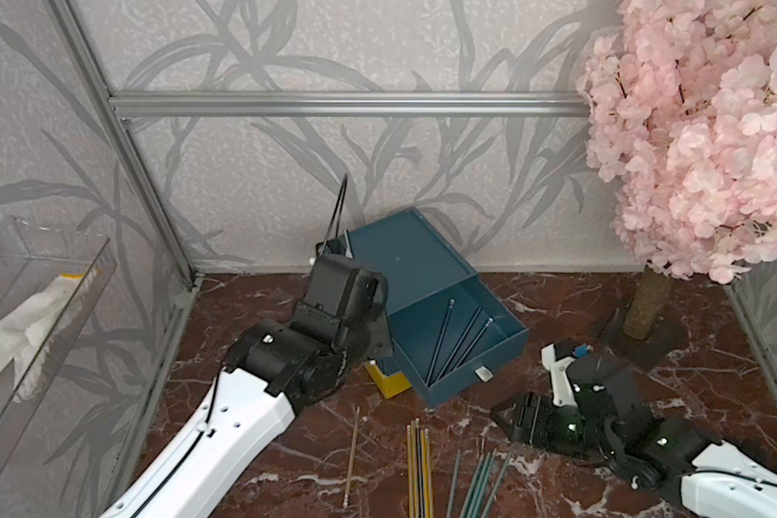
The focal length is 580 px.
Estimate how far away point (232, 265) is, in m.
1.260
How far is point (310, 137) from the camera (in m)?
1.029
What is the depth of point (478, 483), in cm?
92.4
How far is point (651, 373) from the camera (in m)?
1.070
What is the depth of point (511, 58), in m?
0.927
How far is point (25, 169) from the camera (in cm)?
79.8
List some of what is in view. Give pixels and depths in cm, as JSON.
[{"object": "teal pull-out drawer", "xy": [449, 338], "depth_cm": 92.5}, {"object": "pink artificial blossom tree", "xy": [721, 127], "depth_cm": 62.2}, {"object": "white work glove", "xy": [24, 338], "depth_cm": 64.8}]
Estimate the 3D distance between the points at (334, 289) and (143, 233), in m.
0.751
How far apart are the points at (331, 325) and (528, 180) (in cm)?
68.7
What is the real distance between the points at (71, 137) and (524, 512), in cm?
92.0
